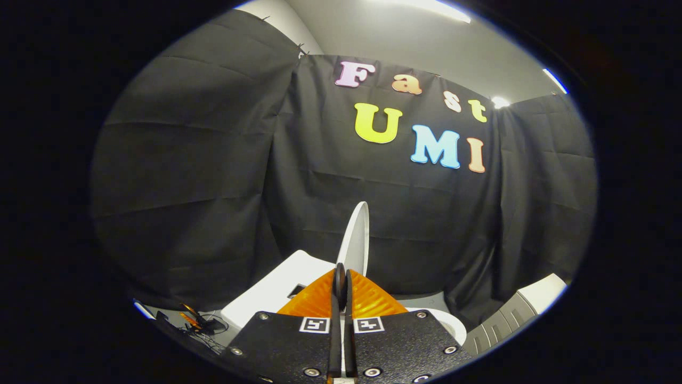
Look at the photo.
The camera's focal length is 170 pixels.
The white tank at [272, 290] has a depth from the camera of 11.4 inches.
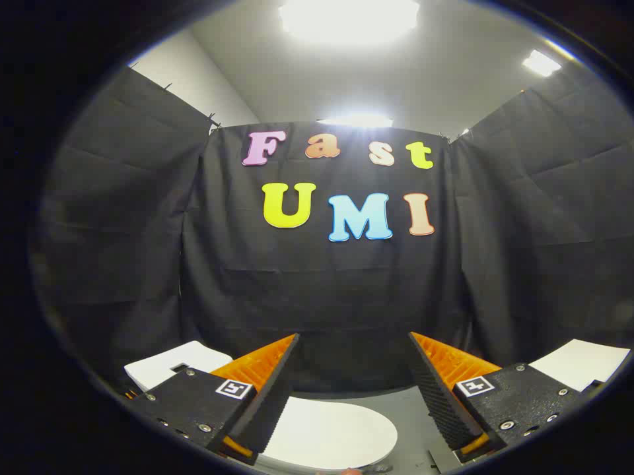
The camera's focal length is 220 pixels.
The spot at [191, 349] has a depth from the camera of 21.0 inches.
